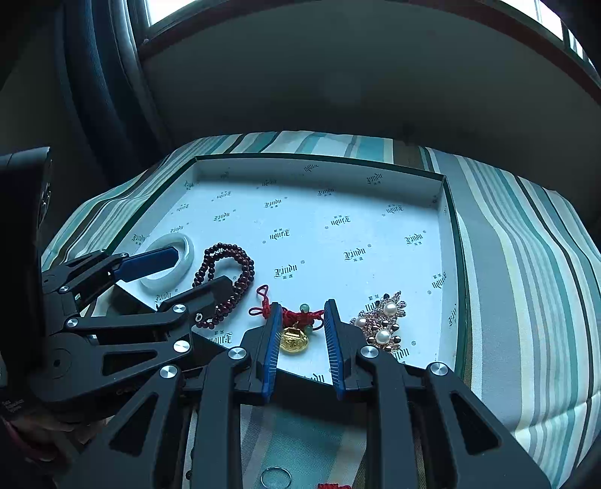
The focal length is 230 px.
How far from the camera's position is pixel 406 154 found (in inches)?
12.94

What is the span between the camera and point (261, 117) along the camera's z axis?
2.038 feet

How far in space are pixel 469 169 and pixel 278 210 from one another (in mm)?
330

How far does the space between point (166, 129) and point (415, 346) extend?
1.025 m

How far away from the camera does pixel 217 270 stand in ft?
0.644

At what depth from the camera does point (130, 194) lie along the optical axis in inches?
15.10

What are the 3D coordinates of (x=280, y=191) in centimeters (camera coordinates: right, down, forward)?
(-2.6, -7.1, 26.0)

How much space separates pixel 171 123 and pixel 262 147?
62.3cm

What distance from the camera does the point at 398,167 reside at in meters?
0.214

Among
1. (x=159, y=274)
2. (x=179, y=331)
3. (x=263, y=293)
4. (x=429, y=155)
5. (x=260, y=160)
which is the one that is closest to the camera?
(x=179, y=331)

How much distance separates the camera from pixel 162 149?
720 millimetres

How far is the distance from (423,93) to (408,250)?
52.2 centimetres

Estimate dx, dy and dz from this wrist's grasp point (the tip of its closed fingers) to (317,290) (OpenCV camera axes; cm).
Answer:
(1.0, -0.7, 4.5)

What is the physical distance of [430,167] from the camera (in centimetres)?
30.3

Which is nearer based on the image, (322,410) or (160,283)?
(322,410)

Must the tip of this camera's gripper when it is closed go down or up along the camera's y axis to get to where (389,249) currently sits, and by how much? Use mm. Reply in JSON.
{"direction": "up", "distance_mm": 38}

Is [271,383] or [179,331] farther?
[179,331]

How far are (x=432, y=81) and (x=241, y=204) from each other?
56.7cm

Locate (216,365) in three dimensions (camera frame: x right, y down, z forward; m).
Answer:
(-0.030, 0.040, 0.069)

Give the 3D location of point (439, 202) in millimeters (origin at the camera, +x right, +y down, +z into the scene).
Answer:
(145, -53, 208)

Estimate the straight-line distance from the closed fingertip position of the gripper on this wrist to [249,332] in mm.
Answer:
42

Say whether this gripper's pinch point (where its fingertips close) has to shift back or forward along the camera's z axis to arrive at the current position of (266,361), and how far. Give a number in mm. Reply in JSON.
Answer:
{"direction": "back", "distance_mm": 52}

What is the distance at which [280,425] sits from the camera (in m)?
0.114

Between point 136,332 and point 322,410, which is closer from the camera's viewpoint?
point 136,332

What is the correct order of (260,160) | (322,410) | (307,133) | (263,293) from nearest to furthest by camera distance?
(322,410) → (263,293) → (260,160) → (307,133)

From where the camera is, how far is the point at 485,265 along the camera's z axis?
0.168 m

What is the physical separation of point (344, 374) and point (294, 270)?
0.123 metres
